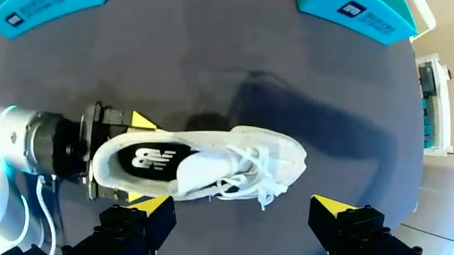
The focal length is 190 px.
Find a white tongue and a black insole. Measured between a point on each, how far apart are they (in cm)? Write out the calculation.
White tongue: at (204, 168), depth ≈ 18.2 cm
Black insole: at (150, 160), depth ≈ 22.9 cm
Difference across the image ≈ 8.5 cm
Depth difference = 22.9 - 18.2 = 4.7 cm
Total distance = √(difference across the image² + depth difference²) = √(8.5² + 4.7²) = 9.7 cm
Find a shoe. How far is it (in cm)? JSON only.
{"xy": [247, 162], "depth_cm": 21.1}
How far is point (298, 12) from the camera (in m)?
0.341
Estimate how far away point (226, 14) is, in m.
0.299
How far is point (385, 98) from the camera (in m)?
0.420
